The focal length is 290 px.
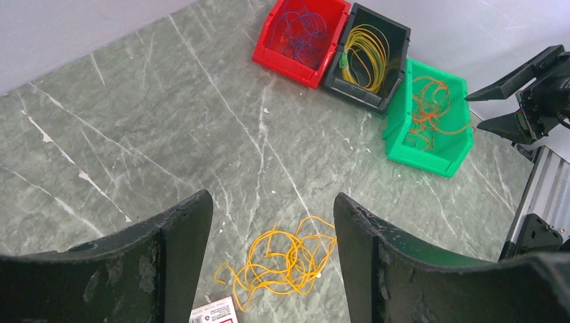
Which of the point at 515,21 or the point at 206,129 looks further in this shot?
the point at 515,21

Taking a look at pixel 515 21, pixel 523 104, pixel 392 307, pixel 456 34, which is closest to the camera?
pixel 392 307

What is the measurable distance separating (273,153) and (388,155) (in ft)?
0.620

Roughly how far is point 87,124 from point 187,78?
0.161m

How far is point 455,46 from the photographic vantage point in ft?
1.990

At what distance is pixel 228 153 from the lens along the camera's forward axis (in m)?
0.437

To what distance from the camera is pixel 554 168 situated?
0.599 meters

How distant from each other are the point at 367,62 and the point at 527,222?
16.28 inches

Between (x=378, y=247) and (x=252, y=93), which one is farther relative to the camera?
(x=252, y=93)

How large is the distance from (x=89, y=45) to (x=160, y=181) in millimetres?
248

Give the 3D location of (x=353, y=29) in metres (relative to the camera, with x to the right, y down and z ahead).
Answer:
(0.133, -0.255, 0.549)

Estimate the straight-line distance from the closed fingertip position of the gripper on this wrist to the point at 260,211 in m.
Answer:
0.270

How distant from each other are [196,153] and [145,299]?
14.25 inches

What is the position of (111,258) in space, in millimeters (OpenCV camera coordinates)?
(-39, 21, 64)

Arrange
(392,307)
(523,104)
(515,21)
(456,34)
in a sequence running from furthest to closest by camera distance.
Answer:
(456,34), (515,21), (523,104), (392,307)

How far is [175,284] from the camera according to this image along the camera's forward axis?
10.0 cm

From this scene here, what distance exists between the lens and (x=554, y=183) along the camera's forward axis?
581 mm

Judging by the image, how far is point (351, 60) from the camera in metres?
0.572

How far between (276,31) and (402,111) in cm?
26.2

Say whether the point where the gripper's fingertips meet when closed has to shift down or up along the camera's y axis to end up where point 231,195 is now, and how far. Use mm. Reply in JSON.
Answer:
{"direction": "down", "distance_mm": 28}

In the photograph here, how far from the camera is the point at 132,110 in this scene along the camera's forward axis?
1.403 ft

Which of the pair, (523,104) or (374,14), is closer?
(523,104)

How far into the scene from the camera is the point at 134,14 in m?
0.468

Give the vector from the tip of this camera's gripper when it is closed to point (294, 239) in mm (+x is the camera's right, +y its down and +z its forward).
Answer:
(21, 89, 259)

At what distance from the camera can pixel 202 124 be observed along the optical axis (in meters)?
0.447

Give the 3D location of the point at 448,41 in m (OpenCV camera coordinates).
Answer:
(0.347, -0.258, 0.609)

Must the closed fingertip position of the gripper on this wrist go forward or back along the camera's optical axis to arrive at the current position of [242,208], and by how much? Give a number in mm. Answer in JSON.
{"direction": "forward", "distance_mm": 259}
